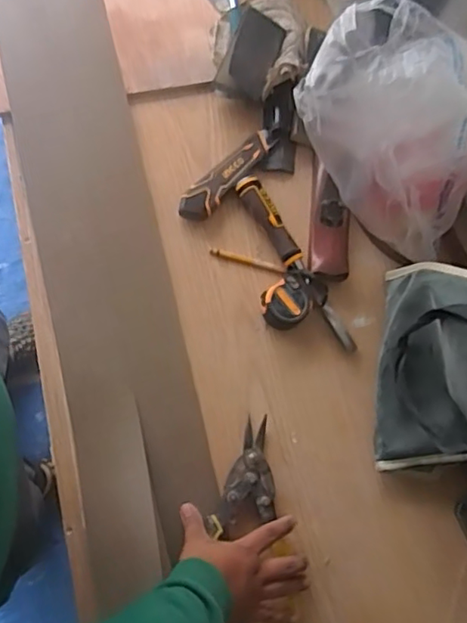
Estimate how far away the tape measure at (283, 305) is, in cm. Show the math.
Edge pixels: (263, 317), (304, 284)
Physical span ≈ 7.0 cm
Apparent span = √((304 - 263)² + (317 - 284)²) = 53 px
Focal length ≈ 580 px
Distance from the camera = focal length × physical span / apparent span = 580 × 7.0 / 53 = 76.6 cm
